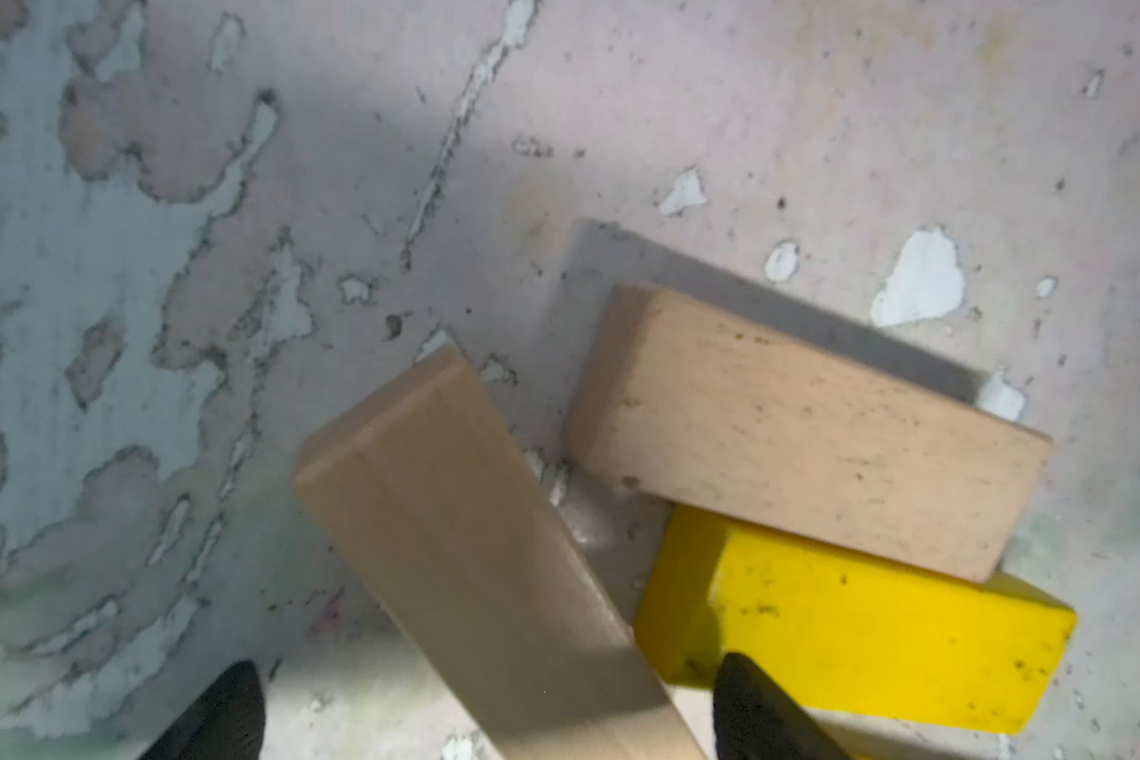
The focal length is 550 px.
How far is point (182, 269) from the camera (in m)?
0.079
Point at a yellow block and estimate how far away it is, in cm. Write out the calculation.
Position in the image: (881, 638)
Opposite edges: (836, 710), (869, 556)
Span in the image = √((869 − 836)² + (710 − 556)²) = 157 px
Real span ≈ 3.0 cm
Distance = focal length × real span / span in the image = 550 × 3.0 / 157 = 10.5 cm
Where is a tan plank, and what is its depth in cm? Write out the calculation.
Position in the image: (722, 416)
Opposite edges: (772, 526), (837, 356)
Span in the image = √((837 − 772)² + (526 − 356)²) = 182 px
Real span ≈ 2.9 cm
Distance = focal length × real span / span in the image = 550 × 2.9 / 182 = 8.8 cm
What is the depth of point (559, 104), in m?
0.084
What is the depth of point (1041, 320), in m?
0.113
